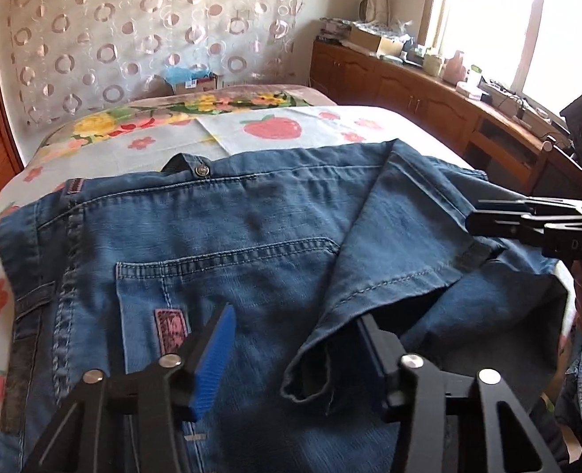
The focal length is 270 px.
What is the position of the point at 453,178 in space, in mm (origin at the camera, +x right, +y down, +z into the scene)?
(172, -63, 248)

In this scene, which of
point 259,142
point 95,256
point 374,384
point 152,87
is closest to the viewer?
point 374,384

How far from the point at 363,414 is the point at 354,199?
14.6cm

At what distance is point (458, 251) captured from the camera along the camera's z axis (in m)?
0.158

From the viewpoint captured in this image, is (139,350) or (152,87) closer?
(139,350)

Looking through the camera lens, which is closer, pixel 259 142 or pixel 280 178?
pixel 280 178

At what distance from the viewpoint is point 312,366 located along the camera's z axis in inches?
4.34

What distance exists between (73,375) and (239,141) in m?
0.277

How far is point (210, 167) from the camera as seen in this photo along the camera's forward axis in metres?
0.179

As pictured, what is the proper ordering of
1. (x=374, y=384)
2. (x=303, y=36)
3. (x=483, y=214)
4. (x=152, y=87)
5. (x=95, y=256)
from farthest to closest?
(x=303, y=36) > (x=152, y=87) > (x=483, y=214) > (x=95, y=256) > (x=374, y=384)

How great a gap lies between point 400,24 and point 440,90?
2.604ft

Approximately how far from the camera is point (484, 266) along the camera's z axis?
14.8 centimetres

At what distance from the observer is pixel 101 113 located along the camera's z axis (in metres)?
0.956

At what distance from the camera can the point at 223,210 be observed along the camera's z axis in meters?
0.161

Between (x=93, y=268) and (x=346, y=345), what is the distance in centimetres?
13.3

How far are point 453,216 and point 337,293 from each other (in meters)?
0.118

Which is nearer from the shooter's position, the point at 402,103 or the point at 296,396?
the point at 296,396

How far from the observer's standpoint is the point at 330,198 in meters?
0.194

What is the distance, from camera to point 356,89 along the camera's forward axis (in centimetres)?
162.0

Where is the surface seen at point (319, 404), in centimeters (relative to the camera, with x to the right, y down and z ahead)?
(1.3, 7.4, 10.4)

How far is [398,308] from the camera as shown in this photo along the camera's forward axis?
0.434 ft

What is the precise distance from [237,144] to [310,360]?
0.251 metres

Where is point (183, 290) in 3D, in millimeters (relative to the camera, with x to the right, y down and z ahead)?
(-55, 27, 130)
